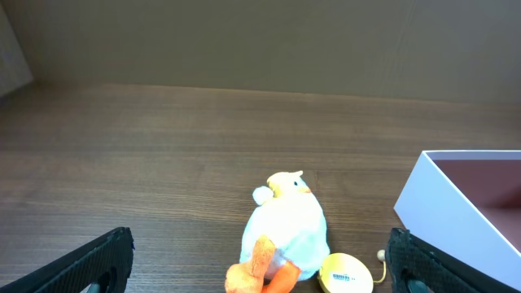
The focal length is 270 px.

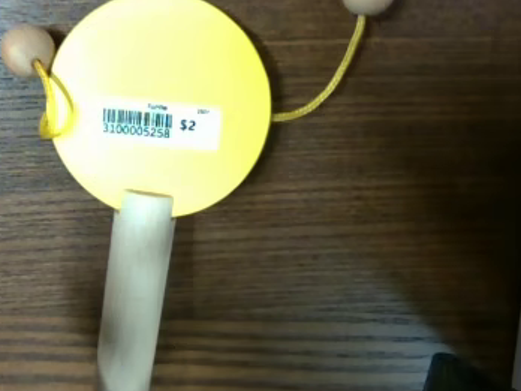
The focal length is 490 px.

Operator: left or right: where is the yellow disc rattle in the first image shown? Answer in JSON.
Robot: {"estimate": "right"}
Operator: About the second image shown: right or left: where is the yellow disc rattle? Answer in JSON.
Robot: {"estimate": "left"}
